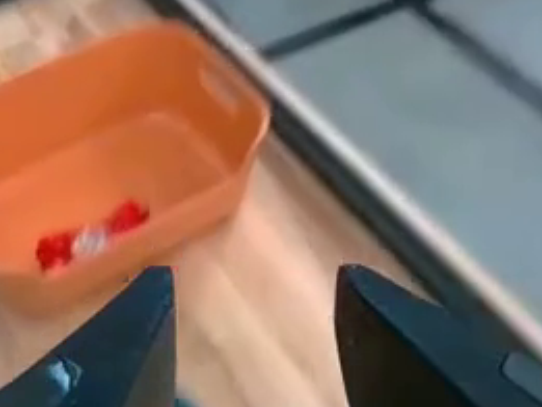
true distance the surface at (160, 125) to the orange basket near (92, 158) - 5.7 centimeters
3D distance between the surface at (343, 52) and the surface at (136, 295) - 179.2 centimeters
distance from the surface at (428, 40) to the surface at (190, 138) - 149.9 centimeters
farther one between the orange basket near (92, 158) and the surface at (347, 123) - the surface at (347, 123)
